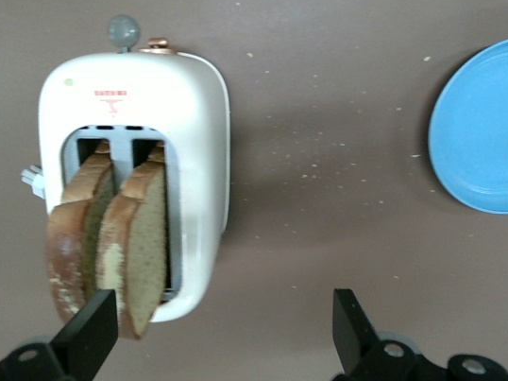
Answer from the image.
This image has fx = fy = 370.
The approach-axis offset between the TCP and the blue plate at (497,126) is 26 cm.
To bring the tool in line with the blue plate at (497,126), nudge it right.
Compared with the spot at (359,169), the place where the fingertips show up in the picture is lower.
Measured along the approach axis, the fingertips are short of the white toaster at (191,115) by 11 cm.
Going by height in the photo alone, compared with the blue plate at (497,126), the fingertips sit lower.
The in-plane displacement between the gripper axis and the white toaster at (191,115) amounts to 3 cm to the left and 8 cm up.
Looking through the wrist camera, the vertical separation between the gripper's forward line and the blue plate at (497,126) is 8 cm up.
